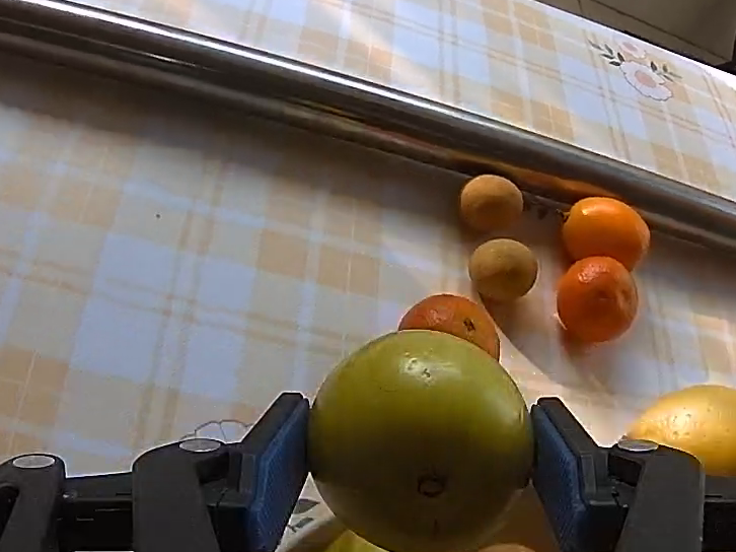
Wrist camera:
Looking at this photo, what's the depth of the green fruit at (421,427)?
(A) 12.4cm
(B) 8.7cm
(A) 12.4cm

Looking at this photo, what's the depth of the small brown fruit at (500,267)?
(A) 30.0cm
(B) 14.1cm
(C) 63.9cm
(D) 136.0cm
(A) 30.0cm

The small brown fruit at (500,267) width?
2.8cm

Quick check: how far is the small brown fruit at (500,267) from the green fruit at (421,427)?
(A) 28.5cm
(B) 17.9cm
(B) 17.9cm

